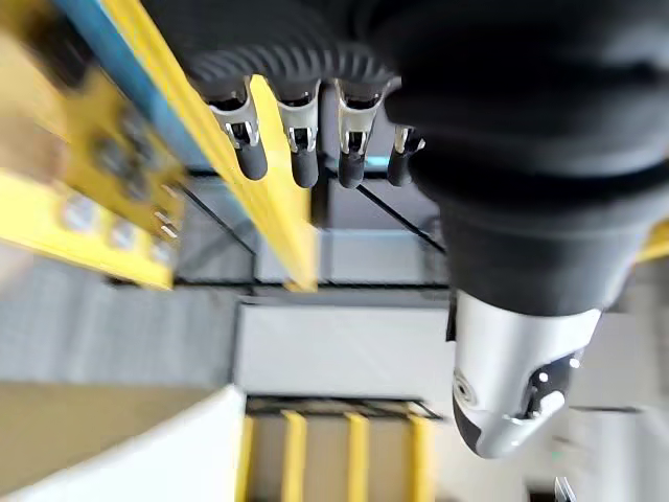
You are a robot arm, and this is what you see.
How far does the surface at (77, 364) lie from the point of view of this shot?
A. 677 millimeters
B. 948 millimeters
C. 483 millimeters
B
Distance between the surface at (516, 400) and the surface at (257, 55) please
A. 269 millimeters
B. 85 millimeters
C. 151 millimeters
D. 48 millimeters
C
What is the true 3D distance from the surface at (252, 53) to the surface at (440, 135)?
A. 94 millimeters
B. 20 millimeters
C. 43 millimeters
C
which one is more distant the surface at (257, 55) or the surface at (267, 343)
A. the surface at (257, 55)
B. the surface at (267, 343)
B
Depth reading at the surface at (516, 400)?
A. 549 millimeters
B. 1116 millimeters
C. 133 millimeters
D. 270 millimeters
C
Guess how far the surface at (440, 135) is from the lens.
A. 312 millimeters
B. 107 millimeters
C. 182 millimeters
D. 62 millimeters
D
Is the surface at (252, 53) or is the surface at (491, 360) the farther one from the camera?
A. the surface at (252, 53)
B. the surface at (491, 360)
B
